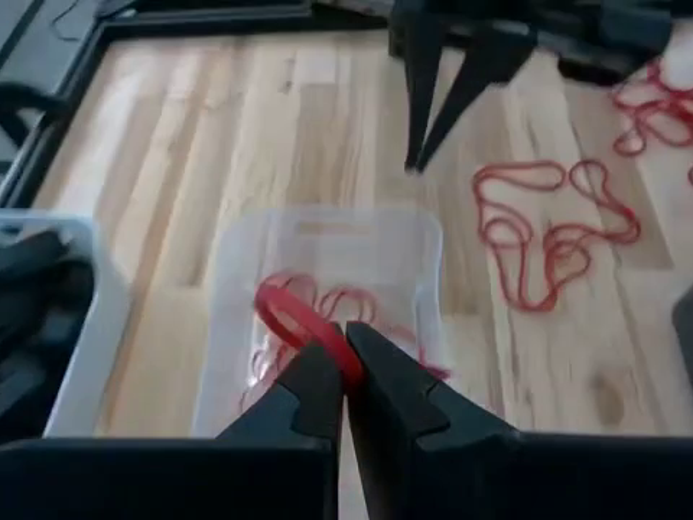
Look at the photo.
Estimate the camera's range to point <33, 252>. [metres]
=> Point <33, 252> sits about 0.310 metres away.
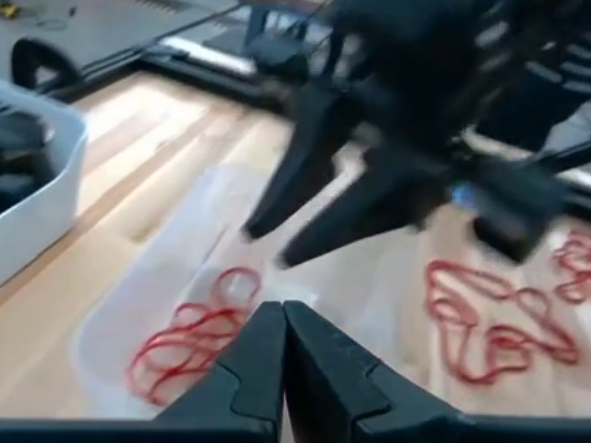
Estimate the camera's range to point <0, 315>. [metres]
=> Point <0, 315> sits about 0.264 metres away.
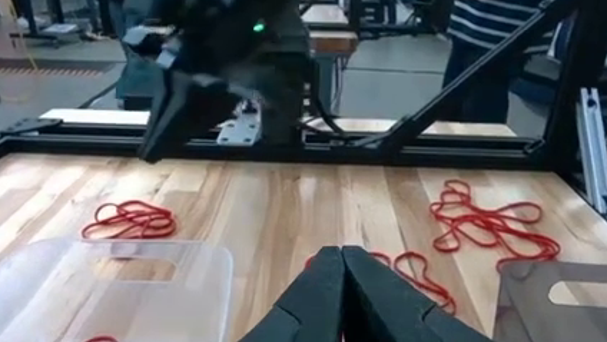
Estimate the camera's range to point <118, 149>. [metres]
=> Point <118, 149> sits about 0.617 metres away.
